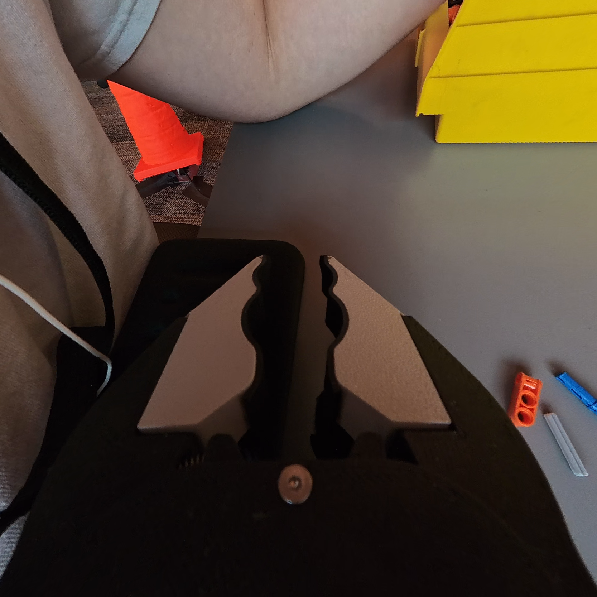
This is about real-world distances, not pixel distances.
Please estimate how far the spot at (70, 263) lies from the spot at (541, 177). Tell me briefly.
Looks like 280 mm.

what is distance of the spot at (33, 75) to the camera
Tell me briefly.
Close to 117 mm.

How far is the spot at (160, 267) located from the spot at (33, 75)? Answer in a sentence.
They're about 100 mm apart.

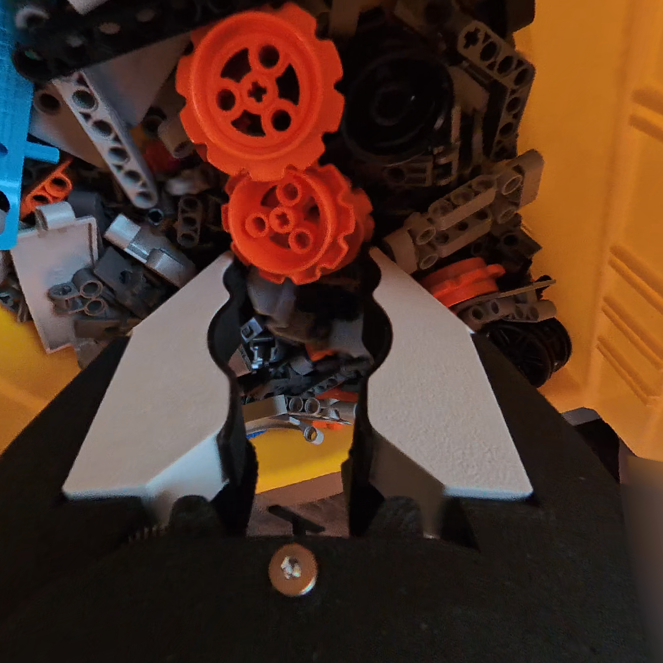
Please estimate how far the spot at (289, 602) lies from the spot at (567, 358). Tell me briefly.
Looks like 163 mm.

what is distance of the spot at (178, 4) to the camera
Tell me briefly.
Close to 78 mm.

How far is the spot at (204, 117) located from the spot at (235, 202)? Answer in a sentence.
They're about 26 mm apart.

